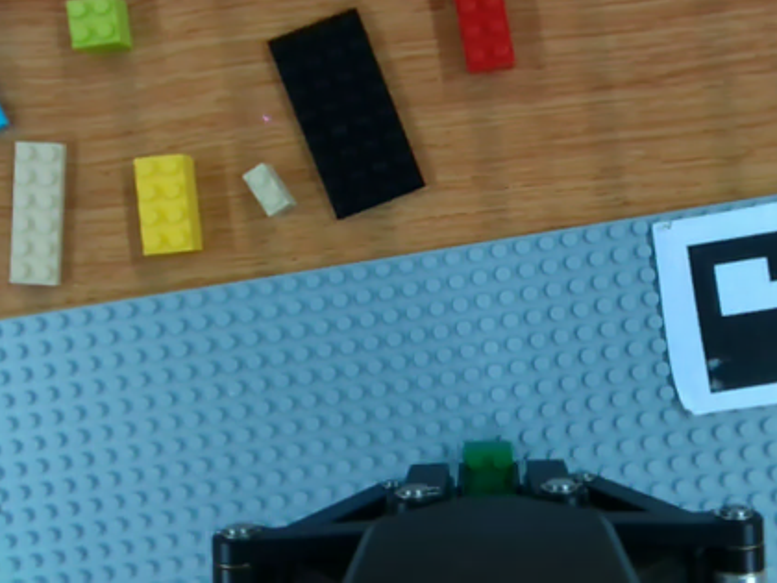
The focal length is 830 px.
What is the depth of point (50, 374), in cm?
28.7
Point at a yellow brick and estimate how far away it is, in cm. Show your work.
Position in the image: (167, 195)
Endpoints: (163, 155), (173, 253)
Span in pixels = sqrt((173 - 163)**2 + (253 - 155)**2) = 99 px
True span ~ 3.2 cm
Depth = focal length * true span / span in pixels = 830 * 3.2 / 99 = 26.8 cm
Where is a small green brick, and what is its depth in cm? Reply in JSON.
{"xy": [98, 12], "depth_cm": 27.3}
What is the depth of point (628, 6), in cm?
28.0
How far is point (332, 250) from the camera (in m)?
0.285
